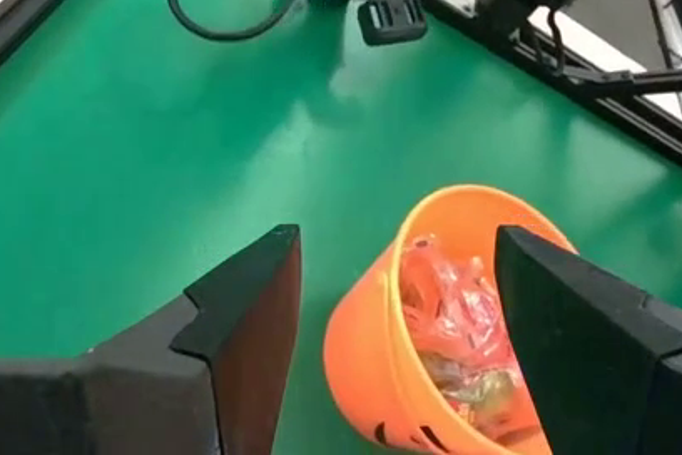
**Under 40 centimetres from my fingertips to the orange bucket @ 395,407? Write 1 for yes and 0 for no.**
1

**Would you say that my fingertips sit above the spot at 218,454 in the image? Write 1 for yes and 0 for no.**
1

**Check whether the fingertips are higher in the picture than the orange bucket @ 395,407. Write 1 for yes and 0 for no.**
1

